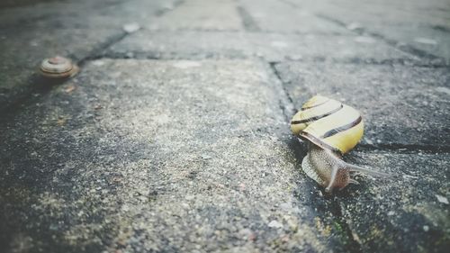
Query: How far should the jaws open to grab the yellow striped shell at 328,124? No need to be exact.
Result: 16 millimetres
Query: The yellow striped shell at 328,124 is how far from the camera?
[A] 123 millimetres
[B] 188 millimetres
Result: A
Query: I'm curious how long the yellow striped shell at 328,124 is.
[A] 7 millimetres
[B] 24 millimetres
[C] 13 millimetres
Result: B
